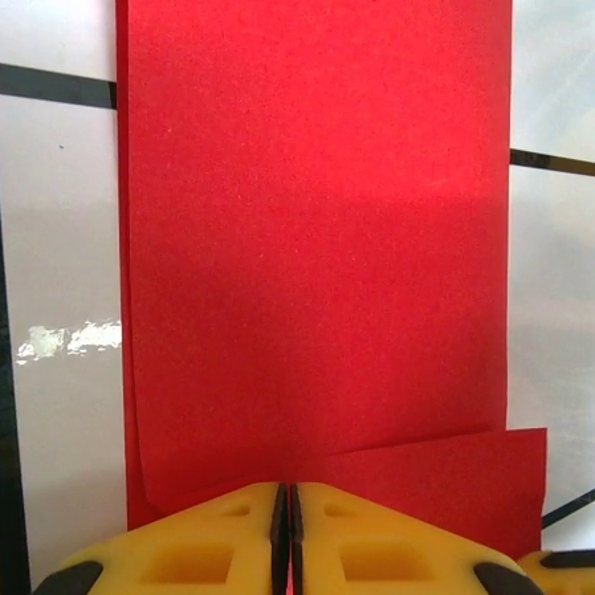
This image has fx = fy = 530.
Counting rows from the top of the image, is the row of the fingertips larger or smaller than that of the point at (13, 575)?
smaller
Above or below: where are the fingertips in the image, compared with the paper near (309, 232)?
below
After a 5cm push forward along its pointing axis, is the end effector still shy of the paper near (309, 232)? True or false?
false
